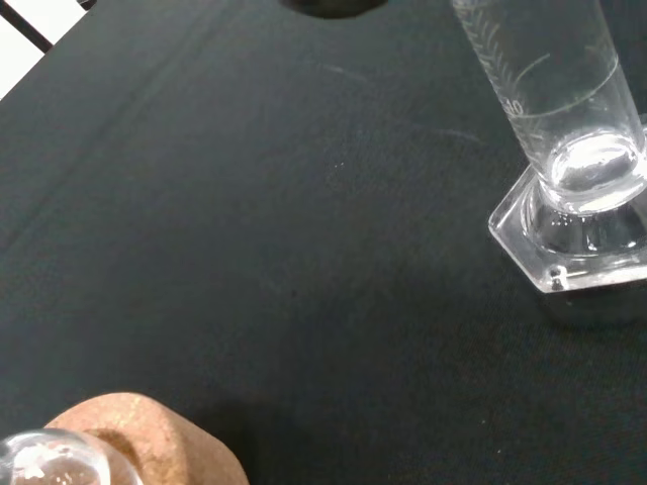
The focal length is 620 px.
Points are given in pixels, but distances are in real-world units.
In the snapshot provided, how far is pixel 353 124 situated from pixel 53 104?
0.31 m

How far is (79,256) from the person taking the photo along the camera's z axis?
11.93 inches

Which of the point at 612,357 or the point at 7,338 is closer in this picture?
the point at 612,357

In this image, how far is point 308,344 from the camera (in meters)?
0.19

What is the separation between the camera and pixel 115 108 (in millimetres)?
405

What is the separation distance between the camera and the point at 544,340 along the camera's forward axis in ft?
0.51

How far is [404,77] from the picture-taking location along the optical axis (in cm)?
26.0

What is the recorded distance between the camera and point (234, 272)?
23.4 centimetres

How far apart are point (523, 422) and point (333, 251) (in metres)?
0.09

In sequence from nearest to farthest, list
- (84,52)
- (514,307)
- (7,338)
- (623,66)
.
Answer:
(514,307), (623,66), (7,338), (84,52)

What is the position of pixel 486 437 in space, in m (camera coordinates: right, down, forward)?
(0.038, 0.046, 0.147)

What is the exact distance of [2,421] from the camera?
24.8 cm

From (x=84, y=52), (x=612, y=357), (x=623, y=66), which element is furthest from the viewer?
(x=84, y=52)

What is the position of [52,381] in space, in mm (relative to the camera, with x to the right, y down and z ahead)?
(-109, 55, 249)

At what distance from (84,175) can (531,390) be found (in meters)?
0.29

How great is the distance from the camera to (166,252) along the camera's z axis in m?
0.27

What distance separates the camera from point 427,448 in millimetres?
152

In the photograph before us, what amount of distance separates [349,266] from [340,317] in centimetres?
2.0

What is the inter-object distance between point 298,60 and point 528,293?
0.20 m

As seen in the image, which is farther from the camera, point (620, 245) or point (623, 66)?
point (623, 66)

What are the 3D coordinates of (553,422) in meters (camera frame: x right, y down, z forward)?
(0.051, 0.041, 0.141)

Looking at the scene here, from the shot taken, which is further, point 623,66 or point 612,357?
point 623,66
